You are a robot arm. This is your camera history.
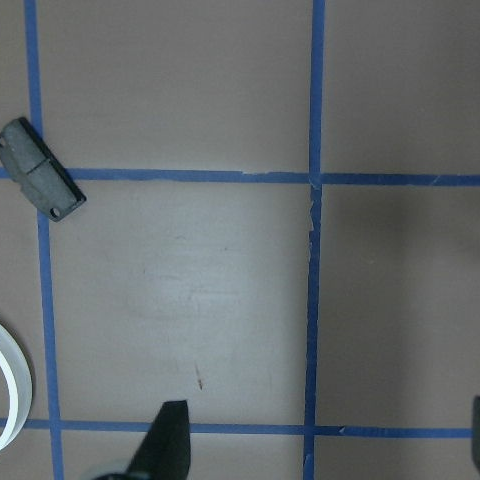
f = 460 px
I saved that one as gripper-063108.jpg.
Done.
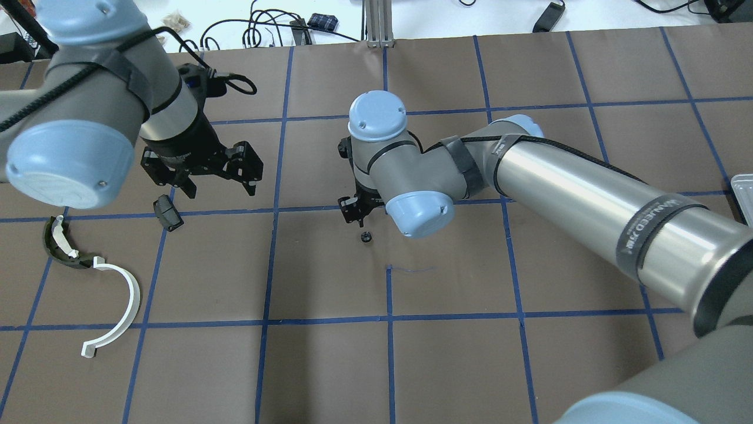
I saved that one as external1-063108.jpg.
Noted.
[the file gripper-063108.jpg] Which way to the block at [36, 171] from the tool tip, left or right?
Left

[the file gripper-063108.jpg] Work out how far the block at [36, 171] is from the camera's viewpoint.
0.393 m

